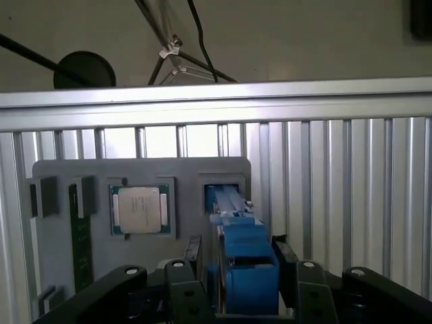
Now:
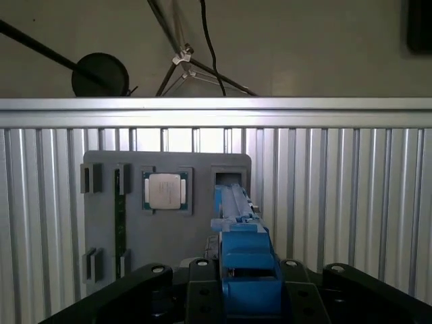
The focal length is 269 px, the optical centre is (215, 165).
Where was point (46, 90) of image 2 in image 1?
hidden
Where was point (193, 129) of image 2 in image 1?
[177, 126]
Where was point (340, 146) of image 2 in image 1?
[367, 142]
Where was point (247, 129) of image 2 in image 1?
[247, 125]
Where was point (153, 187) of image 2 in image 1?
[124, 206]
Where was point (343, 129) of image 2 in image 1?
[371, 120]
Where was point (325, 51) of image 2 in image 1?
[323, 41]
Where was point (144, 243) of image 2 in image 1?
hidden
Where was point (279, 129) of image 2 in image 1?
[289, 123]
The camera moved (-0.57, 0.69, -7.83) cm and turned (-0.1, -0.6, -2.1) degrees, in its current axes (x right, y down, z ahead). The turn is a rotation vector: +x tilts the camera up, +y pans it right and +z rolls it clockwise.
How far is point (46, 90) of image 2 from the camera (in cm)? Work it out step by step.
Same point in image 1: hidden, so can't triangulate
Depth ≈ 117.1 cm
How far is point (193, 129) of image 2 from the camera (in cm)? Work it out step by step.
Same point in image 1: (177, 126)
Lens distortion: small
Corrected for the turn = (177, 126) rotated by (0.1, 0.6, 2.1) degrees = (181, 124)
Shift in x = 181 − 193 = -12 px
Pixels from centre = 181 − 215 = -34 px
Depth = (focal length × move right − pixels from centre × move ahead) / shift = (269 × (-0.57) − (-34) × (-7.83)) / (-12) = (-153.33 − 266.22) / (-12) = -419.55 / (-12) = 35.0 cm
